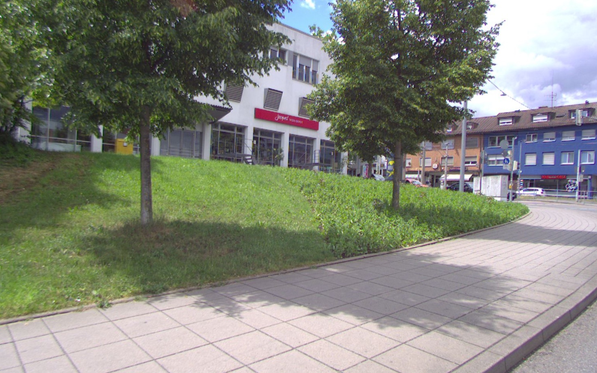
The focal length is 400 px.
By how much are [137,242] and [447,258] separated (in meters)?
5.36

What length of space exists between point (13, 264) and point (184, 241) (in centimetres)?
247

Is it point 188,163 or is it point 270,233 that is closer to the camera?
point 270,233

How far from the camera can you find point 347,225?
893 cm

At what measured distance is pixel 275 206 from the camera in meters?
11.3

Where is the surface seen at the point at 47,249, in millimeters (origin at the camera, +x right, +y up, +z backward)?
(-3628, -869, -5610)

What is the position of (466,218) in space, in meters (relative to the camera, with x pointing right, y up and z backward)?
(5.14, -0.95, -12.64)

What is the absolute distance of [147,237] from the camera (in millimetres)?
6614

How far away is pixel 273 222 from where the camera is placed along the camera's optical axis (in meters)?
8.95

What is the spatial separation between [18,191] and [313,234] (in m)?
7.03

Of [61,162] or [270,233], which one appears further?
[61,162]

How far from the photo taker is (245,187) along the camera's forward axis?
1396 cm

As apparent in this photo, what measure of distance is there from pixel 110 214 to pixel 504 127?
64175 millimetres

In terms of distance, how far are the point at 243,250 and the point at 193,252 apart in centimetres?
83

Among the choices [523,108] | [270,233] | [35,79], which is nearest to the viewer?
[35,79]

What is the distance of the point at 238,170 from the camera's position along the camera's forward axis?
16.6 meters

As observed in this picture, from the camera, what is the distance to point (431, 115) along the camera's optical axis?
43.1 feet

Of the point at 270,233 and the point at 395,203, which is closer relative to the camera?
the point at 270,233

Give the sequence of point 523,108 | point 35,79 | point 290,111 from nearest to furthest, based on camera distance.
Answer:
point 35,79 < point 290,111 < point 523,108

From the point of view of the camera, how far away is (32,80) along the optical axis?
532 centimetres

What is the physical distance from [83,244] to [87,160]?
30.2 ft

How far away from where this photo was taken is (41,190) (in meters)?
9.47

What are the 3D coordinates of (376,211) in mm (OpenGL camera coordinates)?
(2166, -685, -11403)
